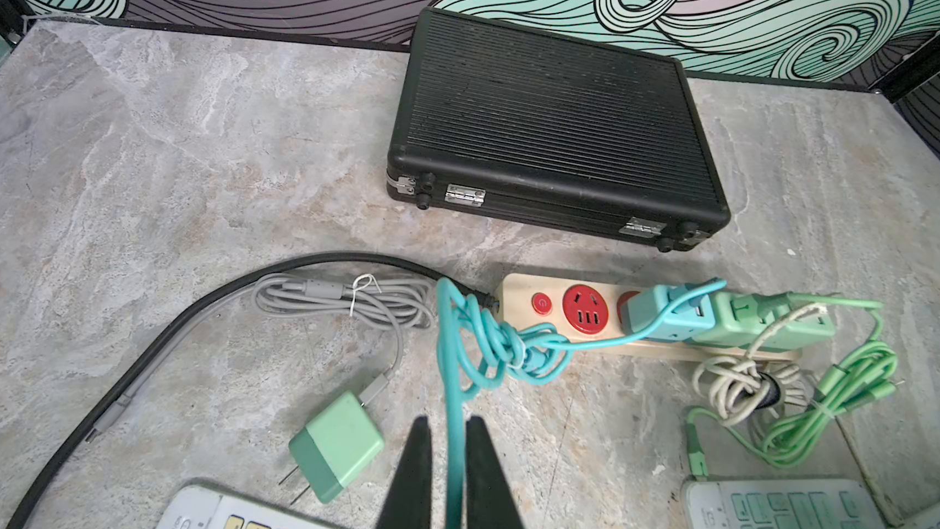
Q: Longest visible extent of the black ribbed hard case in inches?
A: 11.4 in
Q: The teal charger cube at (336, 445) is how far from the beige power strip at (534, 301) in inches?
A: 6.4 in
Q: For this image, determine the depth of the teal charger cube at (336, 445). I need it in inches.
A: 9.0 in
